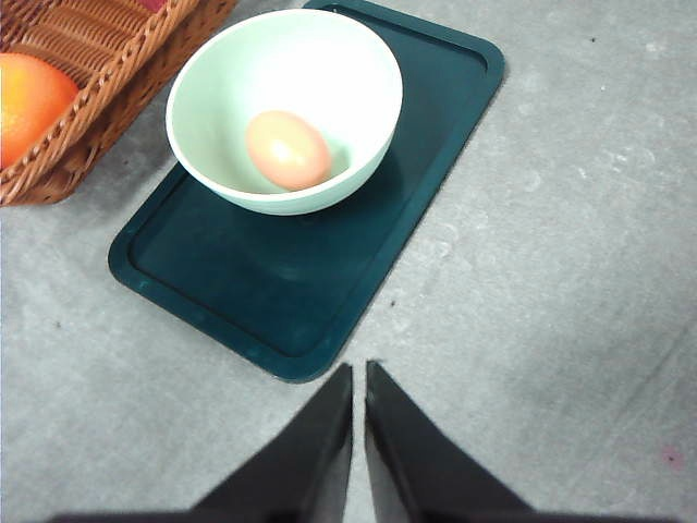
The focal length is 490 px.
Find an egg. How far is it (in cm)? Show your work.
Location: (286, 149)
Edge pixels: (260, 173), (314, 127)
Size in pixels = √((314 - 260)² + (173 - 127)²) = 71 px
Physical size ≈ 4.3 cm
Depth = focal length × physical size / size in pixels = 490 × 4.3 / 71 = 29.7 cm
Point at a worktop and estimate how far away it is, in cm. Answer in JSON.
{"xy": [566, 272], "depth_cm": 28.6}
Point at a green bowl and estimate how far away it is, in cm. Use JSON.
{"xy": [284, 108], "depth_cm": 33.3}
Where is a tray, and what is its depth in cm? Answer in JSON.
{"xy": [295, 295], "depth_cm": 29.3}
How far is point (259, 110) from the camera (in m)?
0.331
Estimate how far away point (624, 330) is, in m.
0.270
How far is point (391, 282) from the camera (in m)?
0.294
